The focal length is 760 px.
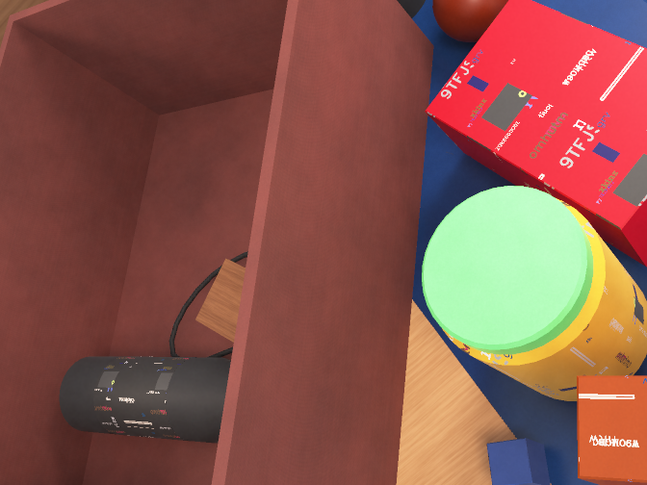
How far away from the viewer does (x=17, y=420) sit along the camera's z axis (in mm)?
594

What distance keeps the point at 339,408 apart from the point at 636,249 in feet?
0.63

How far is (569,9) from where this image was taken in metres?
0.54

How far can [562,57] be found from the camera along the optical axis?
0.45m

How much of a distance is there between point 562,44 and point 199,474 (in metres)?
0.40

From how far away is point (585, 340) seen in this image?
357 mm

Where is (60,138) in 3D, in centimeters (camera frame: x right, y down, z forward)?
(-22.3, -8.8, 64.7)

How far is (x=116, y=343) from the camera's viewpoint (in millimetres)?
674

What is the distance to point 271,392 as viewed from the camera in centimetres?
38.9

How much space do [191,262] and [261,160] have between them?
0.11m

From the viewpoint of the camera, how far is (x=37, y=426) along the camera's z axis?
608 millimetres

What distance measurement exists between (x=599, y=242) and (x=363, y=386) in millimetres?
175

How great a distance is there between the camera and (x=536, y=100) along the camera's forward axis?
452mm

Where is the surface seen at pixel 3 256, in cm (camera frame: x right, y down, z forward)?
(-24.9, 1.1, 59.4)

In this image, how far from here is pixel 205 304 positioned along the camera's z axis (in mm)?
556

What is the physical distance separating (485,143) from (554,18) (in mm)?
88

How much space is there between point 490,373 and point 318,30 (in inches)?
9.36

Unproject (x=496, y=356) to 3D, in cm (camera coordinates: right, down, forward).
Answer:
(8.2, 5.4, 36.3)
